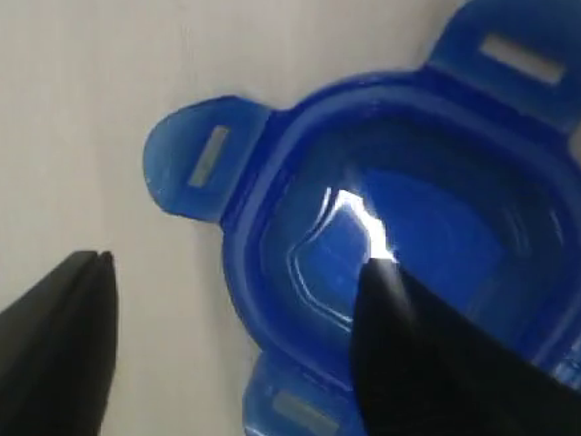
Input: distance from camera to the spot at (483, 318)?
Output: 16.4 cm
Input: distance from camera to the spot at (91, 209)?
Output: 17.7 cm
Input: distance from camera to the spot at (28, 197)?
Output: 18.1 cm
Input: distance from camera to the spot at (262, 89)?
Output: 15.6 cm
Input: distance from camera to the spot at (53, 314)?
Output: 9.2 cm
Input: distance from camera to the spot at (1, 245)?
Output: 19.0 cm
